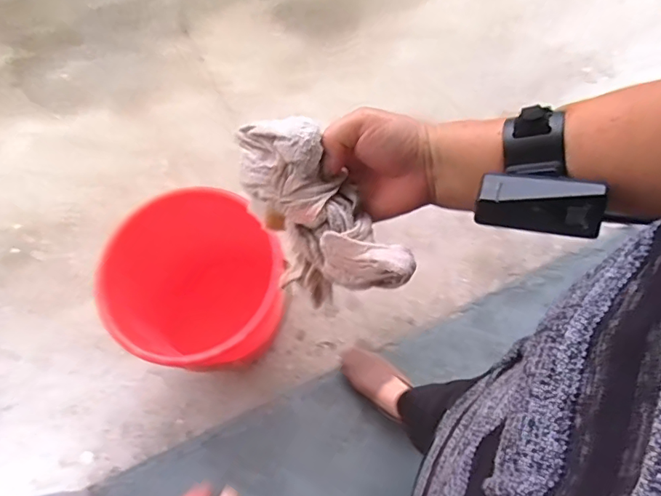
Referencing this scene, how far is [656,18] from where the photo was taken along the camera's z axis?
4.711ft

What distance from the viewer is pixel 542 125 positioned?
30.1 centimetres

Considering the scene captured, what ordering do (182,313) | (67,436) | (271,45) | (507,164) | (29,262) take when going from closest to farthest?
(507,164), (182,313), (67,436), (29,262), (271,45)

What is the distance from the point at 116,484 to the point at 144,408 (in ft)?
0.556

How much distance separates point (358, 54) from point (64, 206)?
37.88 inches

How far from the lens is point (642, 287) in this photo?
176 mm

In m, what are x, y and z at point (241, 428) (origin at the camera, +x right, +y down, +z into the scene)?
(-0.204, 0.416, 1.105)

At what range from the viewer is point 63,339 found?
118.9 centimetres

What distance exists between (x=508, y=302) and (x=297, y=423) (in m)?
0.571

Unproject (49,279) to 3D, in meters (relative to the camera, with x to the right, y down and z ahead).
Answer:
(-0.727, 0.082, 1.242)

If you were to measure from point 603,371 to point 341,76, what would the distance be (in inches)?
56.16

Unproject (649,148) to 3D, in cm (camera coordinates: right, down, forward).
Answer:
(17.8, -5.5, 26.7)

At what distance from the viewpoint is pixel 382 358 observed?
43.85 inches

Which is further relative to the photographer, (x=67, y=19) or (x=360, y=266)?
(x=67, y=19)

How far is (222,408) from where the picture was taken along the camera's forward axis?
1.134 meters

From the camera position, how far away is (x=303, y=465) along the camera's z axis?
3.502 ft

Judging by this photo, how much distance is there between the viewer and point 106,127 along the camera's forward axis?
1367mm

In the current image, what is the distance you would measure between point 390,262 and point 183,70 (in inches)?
53.62

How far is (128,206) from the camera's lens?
1.311m

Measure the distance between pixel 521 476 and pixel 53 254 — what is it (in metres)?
1.347

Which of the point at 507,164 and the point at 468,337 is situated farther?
the point at 468,337

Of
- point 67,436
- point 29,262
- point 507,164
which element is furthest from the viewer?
point 29,262

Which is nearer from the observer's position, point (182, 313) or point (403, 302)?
point (182, 313)
